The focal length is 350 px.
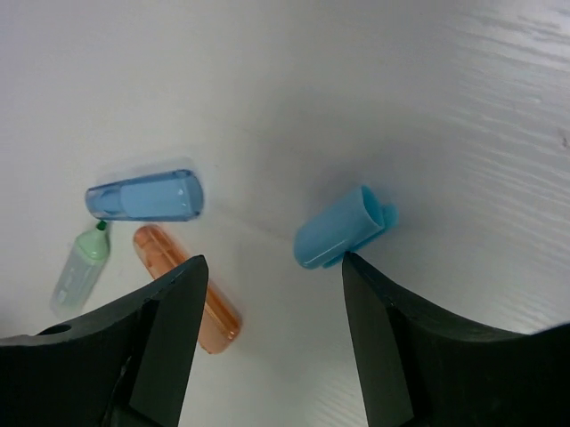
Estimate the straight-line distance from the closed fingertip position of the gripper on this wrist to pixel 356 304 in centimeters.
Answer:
4.2

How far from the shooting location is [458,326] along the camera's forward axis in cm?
7.3

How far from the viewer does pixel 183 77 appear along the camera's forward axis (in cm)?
17.7

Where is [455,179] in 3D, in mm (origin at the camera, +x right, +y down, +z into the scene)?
(66, -14, 136)

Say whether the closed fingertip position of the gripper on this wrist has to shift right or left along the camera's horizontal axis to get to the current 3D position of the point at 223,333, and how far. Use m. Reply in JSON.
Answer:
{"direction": "left", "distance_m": 0.030}

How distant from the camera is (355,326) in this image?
0.122 meters

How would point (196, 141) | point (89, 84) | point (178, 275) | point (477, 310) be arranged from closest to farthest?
point (178, 275)
point (477, 310)
point (196, 141)
point (89, 84)

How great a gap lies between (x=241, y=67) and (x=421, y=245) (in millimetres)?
113

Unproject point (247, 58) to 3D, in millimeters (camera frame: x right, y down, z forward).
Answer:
(-18, -72, 160)

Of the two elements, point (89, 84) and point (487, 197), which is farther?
point (89, 84)

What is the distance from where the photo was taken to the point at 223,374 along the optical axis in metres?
0.222

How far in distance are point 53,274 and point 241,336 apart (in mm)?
175

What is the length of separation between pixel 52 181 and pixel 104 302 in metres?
0.093

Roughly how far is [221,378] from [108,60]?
0.665 feet

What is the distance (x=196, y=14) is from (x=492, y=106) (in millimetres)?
135

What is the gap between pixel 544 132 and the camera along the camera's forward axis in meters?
0.120

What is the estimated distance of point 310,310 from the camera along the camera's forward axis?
7.14 inches

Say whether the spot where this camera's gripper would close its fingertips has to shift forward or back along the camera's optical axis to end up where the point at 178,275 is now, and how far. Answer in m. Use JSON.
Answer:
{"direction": "back", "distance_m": 0.033}

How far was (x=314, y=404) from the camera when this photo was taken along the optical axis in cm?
19.7

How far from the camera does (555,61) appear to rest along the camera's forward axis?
0.115 metres

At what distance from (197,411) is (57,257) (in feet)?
0.513

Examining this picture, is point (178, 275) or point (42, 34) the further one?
point (42, 34)

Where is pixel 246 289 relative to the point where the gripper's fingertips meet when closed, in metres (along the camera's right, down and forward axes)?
(-0.017, 0.022, 0.047)

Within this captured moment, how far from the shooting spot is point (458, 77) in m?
0.127

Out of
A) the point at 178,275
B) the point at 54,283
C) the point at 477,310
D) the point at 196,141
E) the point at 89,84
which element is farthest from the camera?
the point at 54,283

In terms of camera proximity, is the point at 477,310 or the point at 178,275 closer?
the point at 178,275

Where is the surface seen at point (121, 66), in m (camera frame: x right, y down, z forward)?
(-0.091, -0.083, 0.192)
